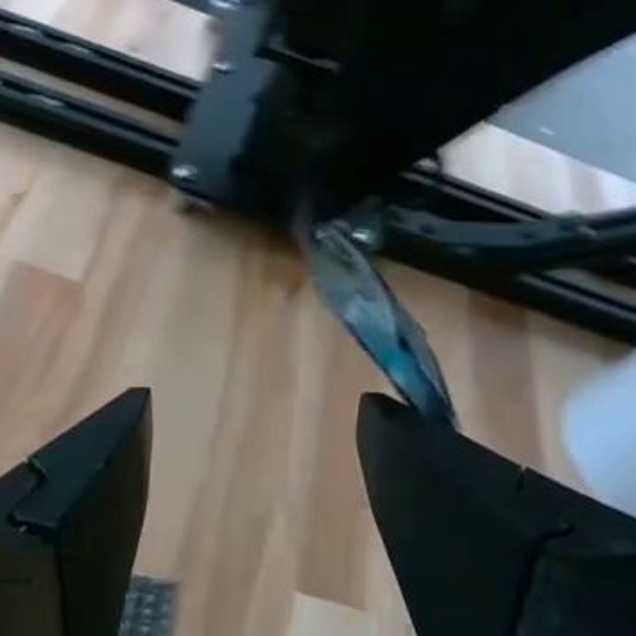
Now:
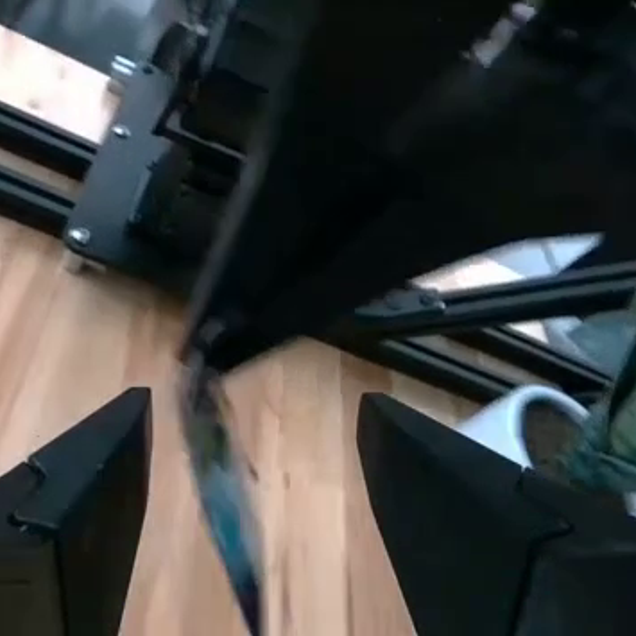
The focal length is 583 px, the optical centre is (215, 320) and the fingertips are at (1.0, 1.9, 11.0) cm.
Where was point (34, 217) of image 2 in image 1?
[140, 159]
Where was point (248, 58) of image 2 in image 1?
out of view
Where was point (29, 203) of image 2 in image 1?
[134, 143]
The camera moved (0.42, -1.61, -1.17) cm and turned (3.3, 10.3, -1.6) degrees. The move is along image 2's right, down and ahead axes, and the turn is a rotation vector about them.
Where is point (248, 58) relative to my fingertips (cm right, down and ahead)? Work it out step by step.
Same point in image 1: out of view, so can't triangulate
Depth: about 25.1 cm
Right of the camera = (x - centre x) * depth / focal length = (248 - 215) * 25.1 / 583 = 1.4 cm
Down from the camera = (y - centre y) * depth / focal length = (58 - 320) * 25.1 / 583 = -11.3 cm
Offset = (right, down, depth) - fingertips = (1.4, -11.3, 25.1) - (1.0, 1.9, 11.0) = (0.4, -13.2, 14.1) cm
Is that point where the fingertips would close? no
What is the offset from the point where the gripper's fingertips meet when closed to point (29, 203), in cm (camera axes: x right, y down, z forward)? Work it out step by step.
Same point in image 1: (134, 143)
Lens distortion: small
With the camera's turn undone = (134, 143) rotated by (-3.3, -10.3, 1.6) degrees = (30, 169)
Parallax in y = 169 - 203 = -34 px
Pixels from centre = 169 - 320 = -151 px
Depth = (focal length * move down - pixels from centre * move ahead) / parallax = (583 * (-1.61) - (-151) * (-1.17)) / (-34) = (-938.63 - 176.67) / (-34) = -1115.3 / (-34) = 32.8 cm
Right of the camera = (x - centre x) * depth / focal length = (29 - 215) * 32.8 / 583 = -10.5 cm
Down from the camera = (y - centre y) * depth / focal length = (203 - 320) * 32.8 / 583 = -6.6 cm
Offset = (right, down, depth) - fingertips = (-10.5, -6.6, 32.8) - (1.0, 1.9, 11.0) = (-11.5, -8.5, 21.8) cm
Is that point where the fingertips would close? no
